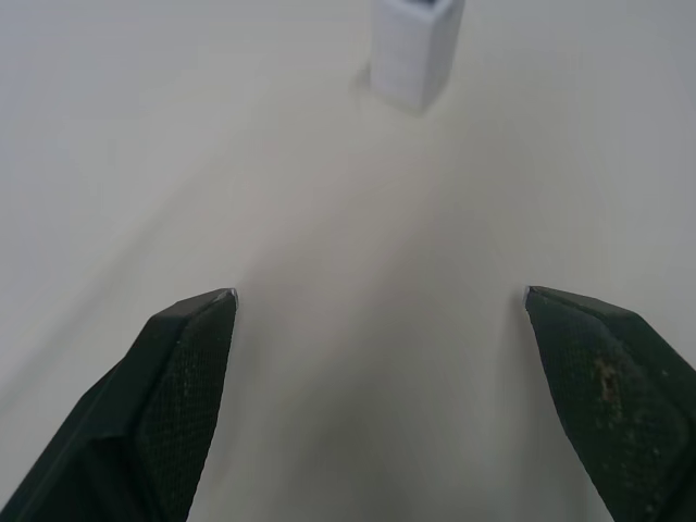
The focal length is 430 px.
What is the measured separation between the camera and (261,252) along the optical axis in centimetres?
11.3

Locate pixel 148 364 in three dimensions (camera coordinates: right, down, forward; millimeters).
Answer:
(-30, 15, 65)

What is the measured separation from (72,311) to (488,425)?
0.344 feet

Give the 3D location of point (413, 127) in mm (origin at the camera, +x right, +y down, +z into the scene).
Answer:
(20, -41, 128)

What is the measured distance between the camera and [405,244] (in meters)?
0.114

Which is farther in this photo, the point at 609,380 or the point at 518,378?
the point at 518,378

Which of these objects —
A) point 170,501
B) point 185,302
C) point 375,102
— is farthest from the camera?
point 375,102

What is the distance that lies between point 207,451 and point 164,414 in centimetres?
2.1

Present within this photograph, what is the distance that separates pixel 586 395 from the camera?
0.247 feet

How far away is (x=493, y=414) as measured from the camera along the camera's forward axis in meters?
0.096

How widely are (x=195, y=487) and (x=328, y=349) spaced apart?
4.0cm

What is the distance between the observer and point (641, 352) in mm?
65

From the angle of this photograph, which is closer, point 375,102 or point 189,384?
point 189,384

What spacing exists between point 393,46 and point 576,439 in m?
0.102

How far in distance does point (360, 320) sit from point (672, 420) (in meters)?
0.064

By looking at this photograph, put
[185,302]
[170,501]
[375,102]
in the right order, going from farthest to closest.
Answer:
[375,102] > [185,302] > [170,501]

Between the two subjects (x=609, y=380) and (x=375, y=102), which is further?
(x=375, y=102)

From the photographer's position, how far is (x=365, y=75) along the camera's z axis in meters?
0.136

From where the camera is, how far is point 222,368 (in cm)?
8.9

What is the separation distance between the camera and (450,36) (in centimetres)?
11.5

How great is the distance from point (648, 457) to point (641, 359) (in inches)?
0.54

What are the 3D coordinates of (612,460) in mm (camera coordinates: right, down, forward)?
(43, 32, 68)

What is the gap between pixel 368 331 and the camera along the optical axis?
0.342ft
